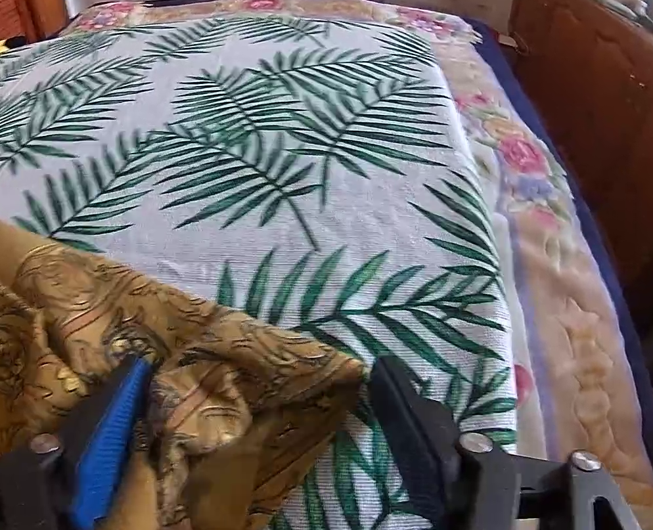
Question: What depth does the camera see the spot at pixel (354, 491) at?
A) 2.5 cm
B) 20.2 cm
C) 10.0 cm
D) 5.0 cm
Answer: C

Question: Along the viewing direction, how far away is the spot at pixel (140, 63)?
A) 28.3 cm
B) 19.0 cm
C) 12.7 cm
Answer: A

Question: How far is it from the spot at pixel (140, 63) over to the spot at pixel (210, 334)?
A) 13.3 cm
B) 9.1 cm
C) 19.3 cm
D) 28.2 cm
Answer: D

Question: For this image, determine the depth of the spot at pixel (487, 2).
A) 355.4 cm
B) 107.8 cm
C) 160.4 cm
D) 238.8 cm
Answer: C

